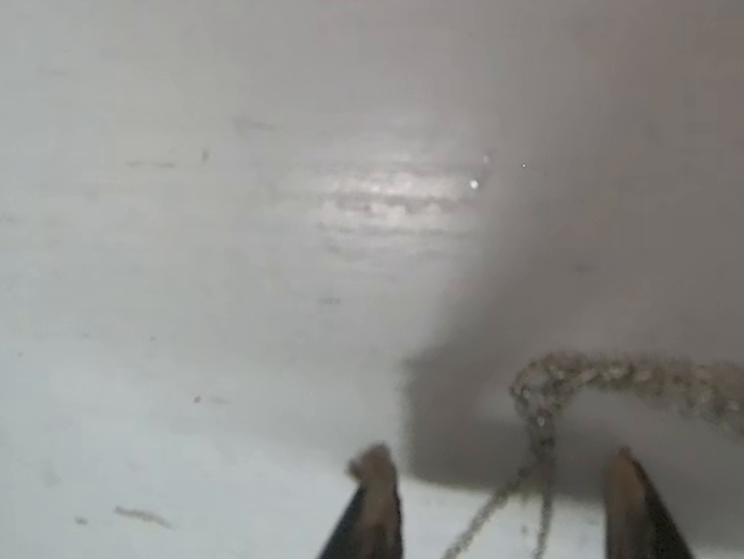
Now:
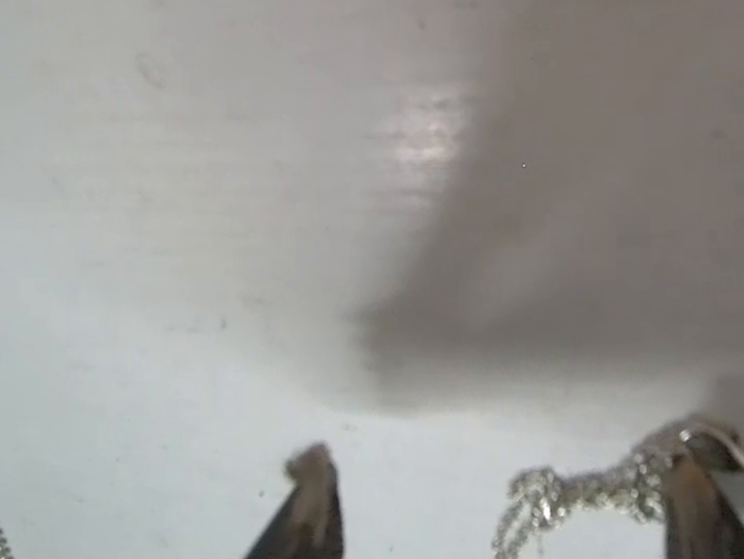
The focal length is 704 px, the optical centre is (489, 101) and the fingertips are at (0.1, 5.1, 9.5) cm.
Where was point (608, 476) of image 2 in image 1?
[652, 359]
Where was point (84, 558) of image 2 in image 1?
out of view
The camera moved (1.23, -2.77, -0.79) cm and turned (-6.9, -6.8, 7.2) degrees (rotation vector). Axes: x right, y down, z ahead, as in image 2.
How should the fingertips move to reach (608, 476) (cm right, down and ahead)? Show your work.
Match in image 1: (652, 359)
Lens distortion: small
With the camera's turn undone = (652, 359) rotated by (6.9, 6.8, -7.2) degrees = (762, 247)
Parallax in y = 247 − 476 = -229 px
Pixels from centre = 247 − 101 = 146 px
Depth = (focal length × move down − pixels from centre × move ahead) ÷ parallax = (704 × (-2.77) − 146 × (-0.79)) ÷ (-229) = (-1950.08 − (-115.34)) ÷ (-229) = -1834.74 ÷ (-229) = 8.0 cm
Right of the camera ≈ 1.4 cm
Down from the camera ≈ 4.0 cm
From the fingertips = (right, down, depth) − fingertips = (1.4, 4.0, 8.0) − (0.1, 5.1, 9.5) = (1.3, -1.1, -1.5) cm
Between the fingers? maybe
